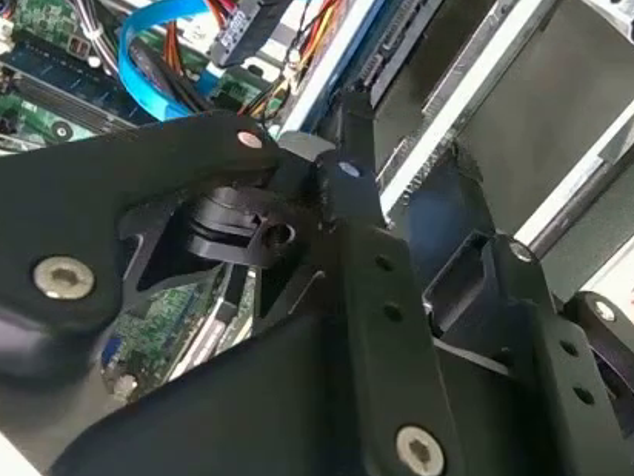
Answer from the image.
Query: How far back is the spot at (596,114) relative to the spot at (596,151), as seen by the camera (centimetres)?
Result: 3.8
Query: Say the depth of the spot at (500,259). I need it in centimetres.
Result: 11.5
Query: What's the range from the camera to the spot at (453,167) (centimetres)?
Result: 14.1
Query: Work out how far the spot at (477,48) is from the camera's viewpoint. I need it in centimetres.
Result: 17.0
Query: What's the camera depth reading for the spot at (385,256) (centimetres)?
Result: 9.2
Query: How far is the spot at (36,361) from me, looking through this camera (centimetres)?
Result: 6.6
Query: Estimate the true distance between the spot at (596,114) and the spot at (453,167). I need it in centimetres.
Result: 9.8
